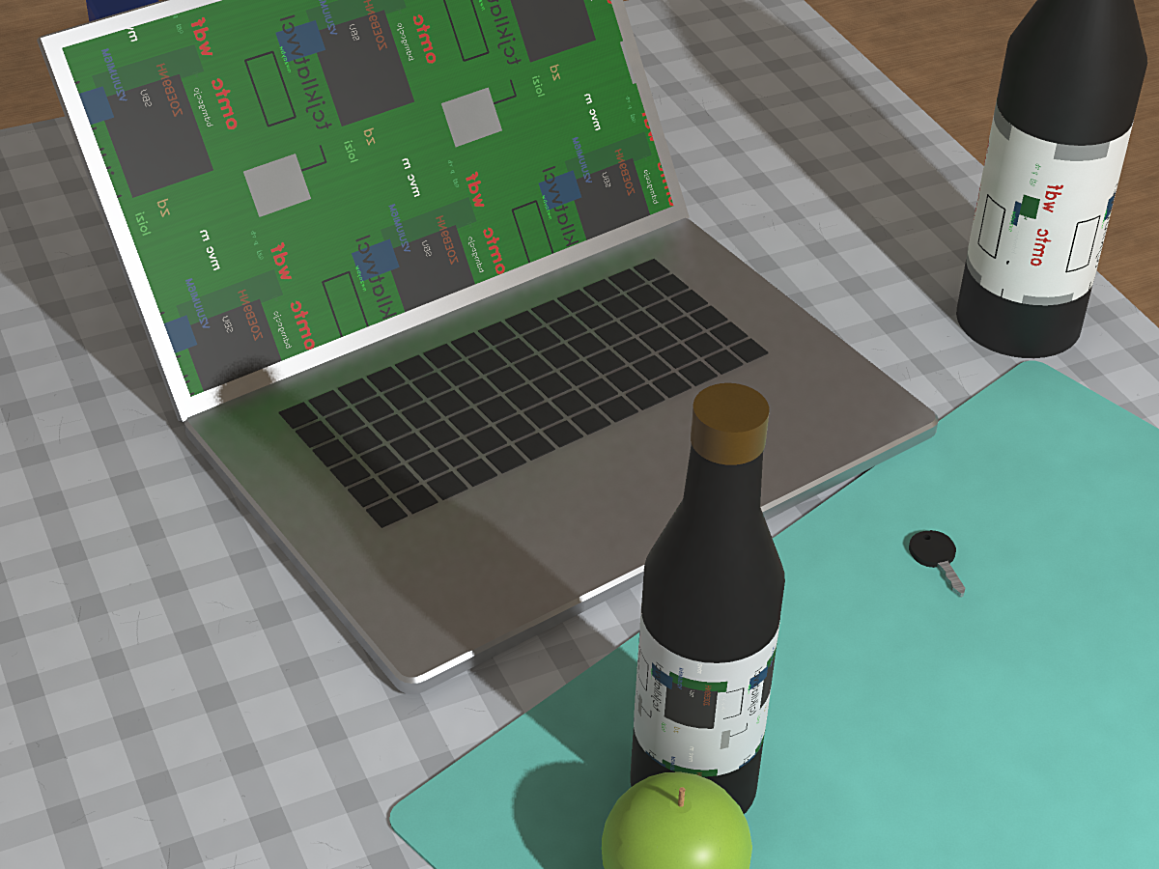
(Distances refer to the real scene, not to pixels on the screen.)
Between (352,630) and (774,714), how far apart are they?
214 mm

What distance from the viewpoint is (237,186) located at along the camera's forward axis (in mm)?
1097

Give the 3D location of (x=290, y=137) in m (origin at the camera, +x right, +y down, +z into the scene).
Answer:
(-0.164, -0.169, 1.111)

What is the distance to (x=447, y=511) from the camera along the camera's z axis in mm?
1036

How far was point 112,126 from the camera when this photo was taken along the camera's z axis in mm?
1061

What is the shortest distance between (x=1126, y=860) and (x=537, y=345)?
44.6cm

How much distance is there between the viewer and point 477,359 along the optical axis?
3.711 ft

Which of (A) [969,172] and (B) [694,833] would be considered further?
(A) [969,172]

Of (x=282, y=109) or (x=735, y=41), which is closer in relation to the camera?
(x=282, y=109)

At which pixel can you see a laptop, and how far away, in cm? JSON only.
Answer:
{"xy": [441, 301], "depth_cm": 116.3}

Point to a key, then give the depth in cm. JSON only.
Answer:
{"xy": [937, 555], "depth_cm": 103.2}

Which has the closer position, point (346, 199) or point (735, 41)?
point (346, 199)

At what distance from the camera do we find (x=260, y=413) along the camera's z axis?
42.99 inches

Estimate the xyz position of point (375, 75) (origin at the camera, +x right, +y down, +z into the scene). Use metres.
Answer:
(-0.119, -0.208, 1.136)

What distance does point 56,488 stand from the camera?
1.063 metres

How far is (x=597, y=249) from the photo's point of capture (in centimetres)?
121.4

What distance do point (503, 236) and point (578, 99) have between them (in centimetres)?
10.0

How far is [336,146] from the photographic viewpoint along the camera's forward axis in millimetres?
1126

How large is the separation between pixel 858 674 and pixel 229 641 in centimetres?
31.5
